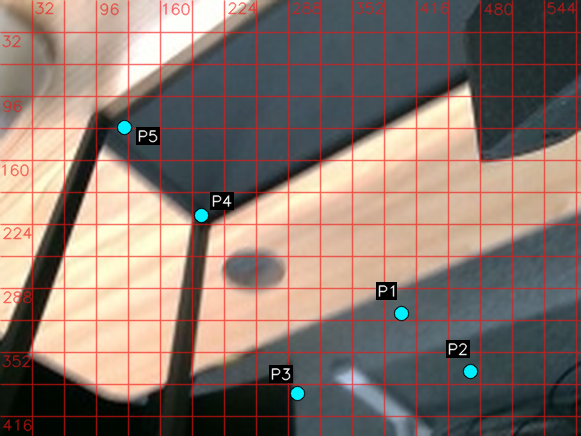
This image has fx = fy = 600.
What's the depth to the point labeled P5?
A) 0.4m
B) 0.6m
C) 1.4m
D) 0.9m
A
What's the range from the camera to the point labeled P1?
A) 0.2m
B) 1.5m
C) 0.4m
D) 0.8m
B
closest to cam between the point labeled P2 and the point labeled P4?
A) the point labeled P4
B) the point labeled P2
A
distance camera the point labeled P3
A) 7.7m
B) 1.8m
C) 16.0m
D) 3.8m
B
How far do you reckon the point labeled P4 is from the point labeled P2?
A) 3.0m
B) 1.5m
B
